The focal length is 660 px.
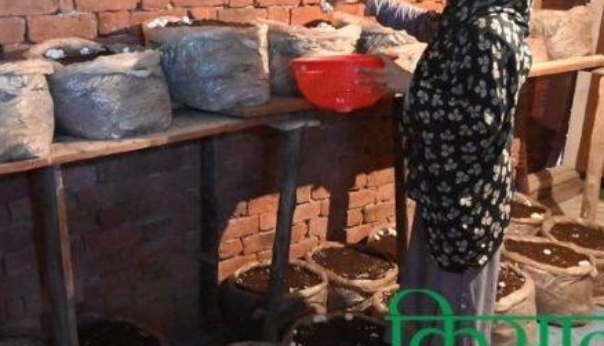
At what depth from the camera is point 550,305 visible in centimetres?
364

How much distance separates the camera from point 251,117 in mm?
2408

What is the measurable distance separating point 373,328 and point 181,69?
152cm

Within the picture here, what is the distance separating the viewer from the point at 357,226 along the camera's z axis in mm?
3955

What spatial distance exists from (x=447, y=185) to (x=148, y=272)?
148cm

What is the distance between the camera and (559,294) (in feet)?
11.9

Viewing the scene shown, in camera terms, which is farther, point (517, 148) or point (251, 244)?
point (517, 148)

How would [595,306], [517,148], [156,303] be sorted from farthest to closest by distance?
[517,148] > [595,306] > [156,303]

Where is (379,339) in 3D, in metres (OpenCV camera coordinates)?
(0.34, 0.74, 3.00)

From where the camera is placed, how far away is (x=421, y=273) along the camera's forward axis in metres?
2.68

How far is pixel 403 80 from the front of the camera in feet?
8.15

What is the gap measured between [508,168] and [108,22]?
1.64 meters

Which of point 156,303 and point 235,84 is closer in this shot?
point 235,84

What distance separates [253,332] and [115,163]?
1078 millimetres

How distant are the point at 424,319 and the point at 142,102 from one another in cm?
138

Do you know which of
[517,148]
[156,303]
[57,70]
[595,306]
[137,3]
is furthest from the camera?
[517,148]

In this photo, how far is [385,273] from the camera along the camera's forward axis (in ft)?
11.3

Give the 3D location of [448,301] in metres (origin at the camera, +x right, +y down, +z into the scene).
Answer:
(0.54, 0.48, 2.54)

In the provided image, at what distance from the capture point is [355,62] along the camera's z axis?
8.08 feet

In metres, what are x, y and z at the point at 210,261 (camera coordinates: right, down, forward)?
(-0.45, 0.43, 3.20)

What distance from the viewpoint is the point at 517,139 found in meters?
4.84

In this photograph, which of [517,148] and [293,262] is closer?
[293,262]

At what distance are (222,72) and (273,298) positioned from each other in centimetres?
114
